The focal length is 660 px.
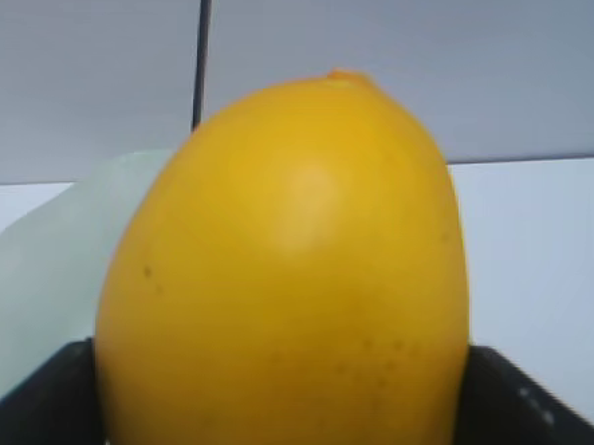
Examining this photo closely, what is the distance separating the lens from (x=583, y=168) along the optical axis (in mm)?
408

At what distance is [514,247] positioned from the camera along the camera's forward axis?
369mm

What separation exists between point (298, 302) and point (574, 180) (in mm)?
357

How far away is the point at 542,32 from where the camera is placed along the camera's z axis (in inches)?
12.11

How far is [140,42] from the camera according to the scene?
10.27 inches

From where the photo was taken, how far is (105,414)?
109mm

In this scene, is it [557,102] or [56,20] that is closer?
[56,20]

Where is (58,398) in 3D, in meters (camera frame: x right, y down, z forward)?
(-0.035, 0.026, 0.096)

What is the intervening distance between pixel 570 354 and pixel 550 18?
0.539ft

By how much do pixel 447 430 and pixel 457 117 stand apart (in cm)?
27.5

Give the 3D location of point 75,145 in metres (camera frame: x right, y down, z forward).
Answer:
(-0.106, -0.037, 0.312)

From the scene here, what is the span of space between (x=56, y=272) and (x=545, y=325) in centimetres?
24.2

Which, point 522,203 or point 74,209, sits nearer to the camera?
point 74,209

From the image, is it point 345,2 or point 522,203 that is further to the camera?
point 522,203

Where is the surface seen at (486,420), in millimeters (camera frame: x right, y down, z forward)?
(29, 30, 104)

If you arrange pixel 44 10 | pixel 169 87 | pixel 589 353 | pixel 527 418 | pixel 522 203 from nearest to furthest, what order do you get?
pixel 527 418
pixel 44 10
pixel 169 87
pixel 589 353
pixel 522 203

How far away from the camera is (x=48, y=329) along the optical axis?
0.893 ft

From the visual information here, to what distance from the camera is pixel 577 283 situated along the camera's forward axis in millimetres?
365

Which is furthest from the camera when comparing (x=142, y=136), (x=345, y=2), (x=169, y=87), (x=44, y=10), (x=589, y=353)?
(x=589, y=353)

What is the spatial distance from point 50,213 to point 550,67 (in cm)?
24.7

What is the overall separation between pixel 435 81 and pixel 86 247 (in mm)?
181

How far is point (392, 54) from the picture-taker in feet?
0.981

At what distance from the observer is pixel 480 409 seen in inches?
4.17
